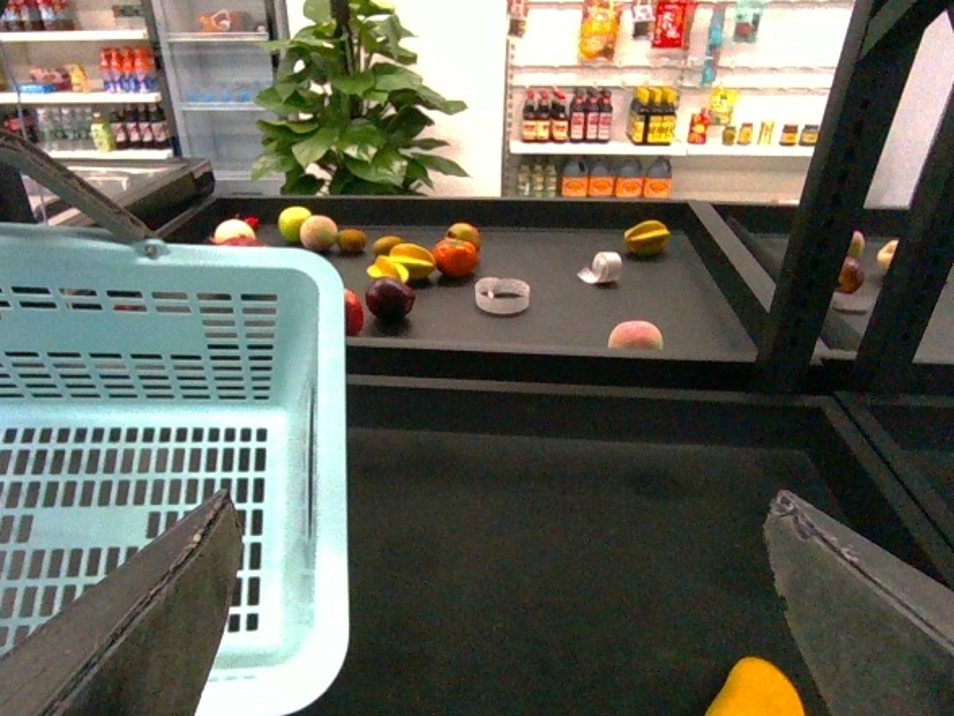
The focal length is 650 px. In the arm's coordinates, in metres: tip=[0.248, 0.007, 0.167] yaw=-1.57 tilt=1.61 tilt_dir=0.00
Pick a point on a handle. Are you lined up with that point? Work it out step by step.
Handle: pixel (107, 208)
Where the gripper would land if it went straight down: below the picture
Error right in the picture ≈ -0.197 m
Error up in the picture ≈ 0.289 m
Picture right, in the arm's axes = (cos(yaw), sin(yaw)) = (cos(-1.57), sin(-1.57)) = (0.001, -1.000)
Picture up, in the arm's axes = (-sin(yaw), cos(yaw)) = (1.000, 0.001)
Move = error right × picture right + error up × picture up = -0.197 × (0.001, -1.000) + 0.289 × (1.000, 0.001) = (0.289, 0.197) m
New position = tip + move = (0.248, 0.007) + (0.289, 0.197) = (0.537, 0.204) m
Distance to move = √(0.289² + 0.197²) = 0.350 m
Lined up (within 0.02 m)? 0.350 ≥ 0.02, so no
